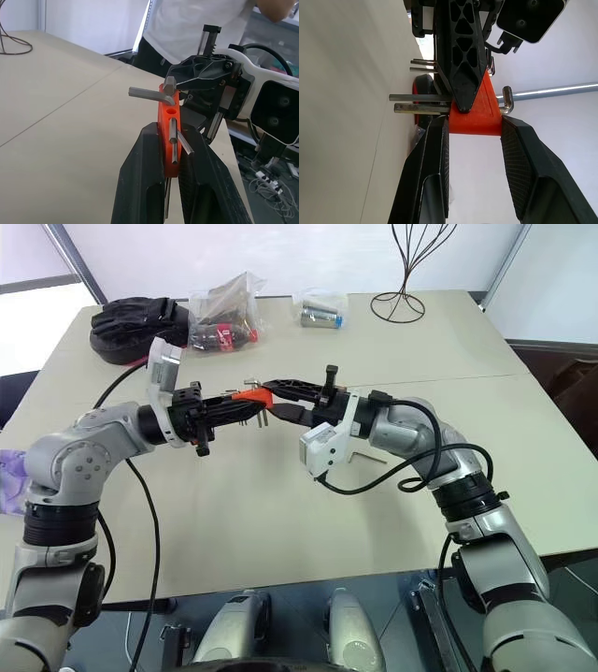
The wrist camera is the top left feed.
For pixel (280, 93) and the hex key holder seen at (168, 140), whose distance to the camera is larger?
Options: the hex key holder seen at (168, 140) | pixel (280, 93)
pixel (280, 93)
Which one is farther, camera-wise: pixel (286, 12) or pixel (24, 57)?
Options: pixel (286, 12) | pixel (24, 57)
pixel (286, 12)
What's the front-to-back distance from pixel (169, 131) to pixel (55, 113), relative to the camera?
Options: 3.3 inches | 6.0 inches | 11.0 inches
11.0 inches
Could you estimate how far pixel (179, 74) is from the camera?
Options: 2.4 inches | 5.2 inches
5.2 inches
How far is pixel (176, 99) from where the picture was taken?
Options: 2.0 inches | 3.5 inches
3.5 inches
